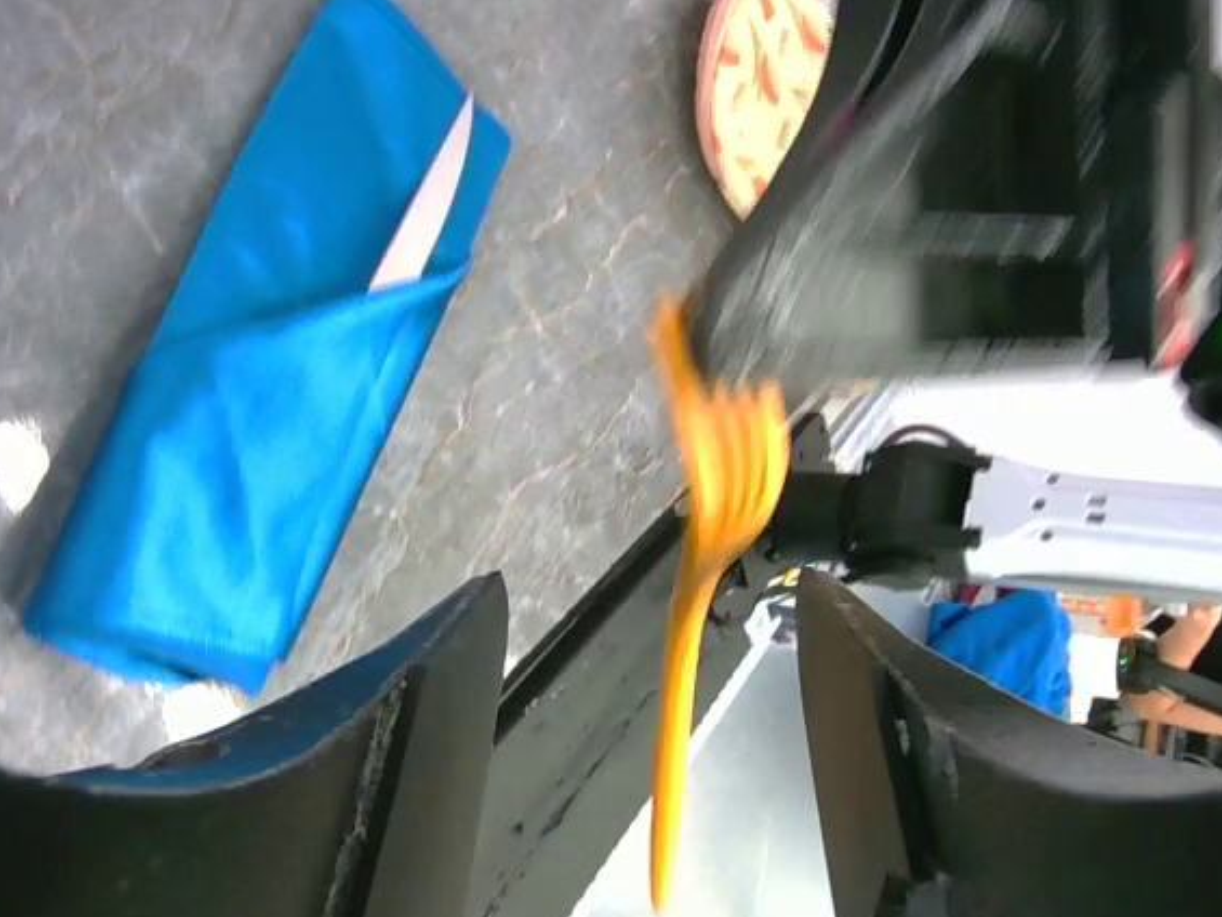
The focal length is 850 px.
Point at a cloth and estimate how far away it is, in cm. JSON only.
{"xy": [264, 394], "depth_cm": 27.6}
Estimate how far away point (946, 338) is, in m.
0.148
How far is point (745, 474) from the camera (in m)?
0.128
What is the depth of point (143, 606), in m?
0.243
